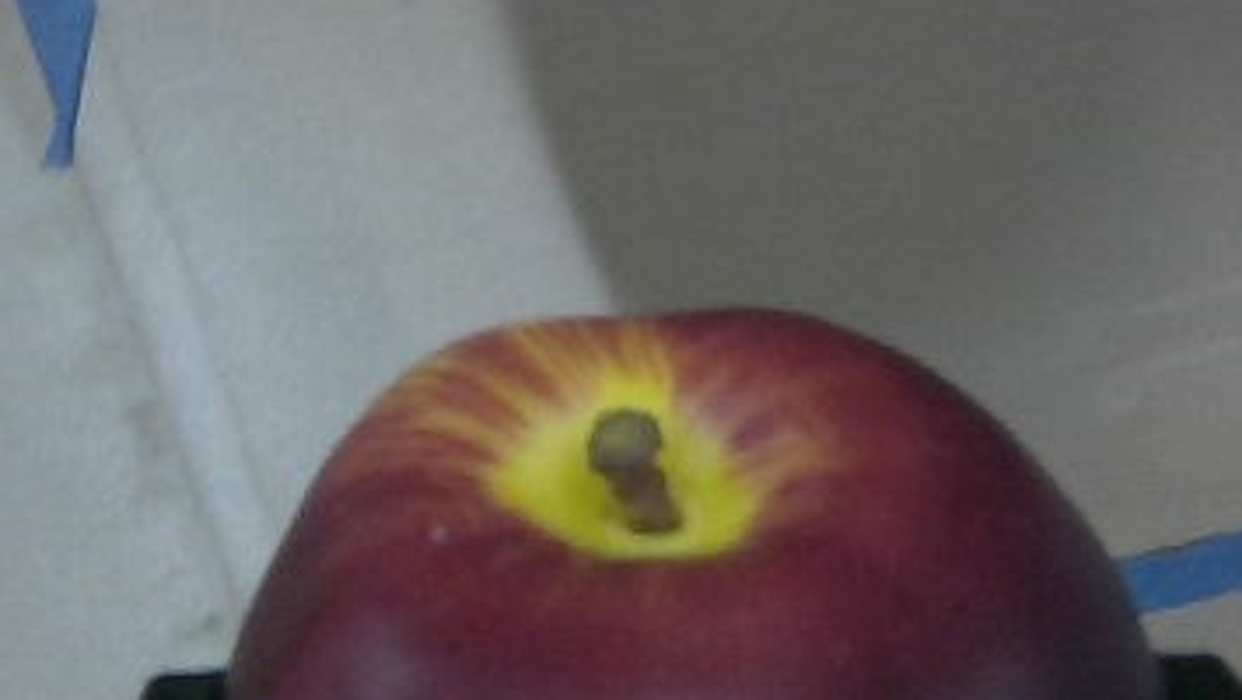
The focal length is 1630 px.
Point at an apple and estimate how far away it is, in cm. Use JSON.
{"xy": [676, 635], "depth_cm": 12.1}
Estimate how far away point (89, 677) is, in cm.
24.1
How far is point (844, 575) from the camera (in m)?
0.12
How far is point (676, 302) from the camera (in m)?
0.22
